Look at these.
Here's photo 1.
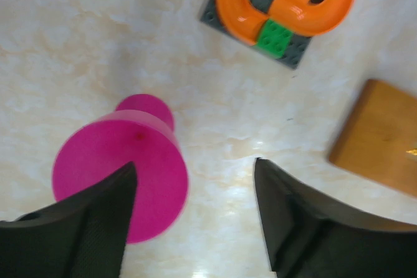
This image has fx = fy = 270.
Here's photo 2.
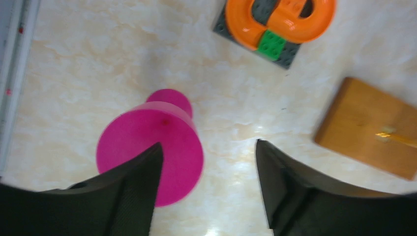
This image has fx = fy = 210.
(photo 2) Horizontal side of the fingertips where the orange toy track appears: right
